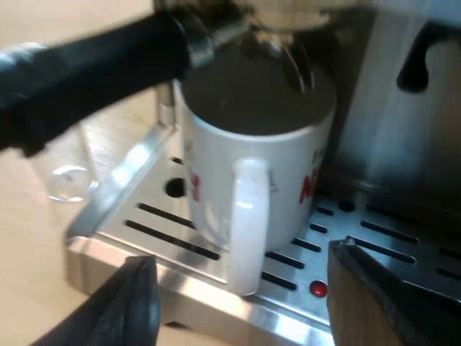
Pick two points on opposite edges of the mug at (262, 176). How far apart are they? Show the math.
True size ≈ 7.4 cm
Edge pixels: (184, 161), (313, 187)
Size in the image = √((313 - 184)² + (187 - 161)²) = 132 px
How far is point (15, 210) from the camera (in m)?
0.353
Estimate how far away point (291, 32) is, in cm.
18.2
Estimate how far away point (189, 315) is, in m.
0.262
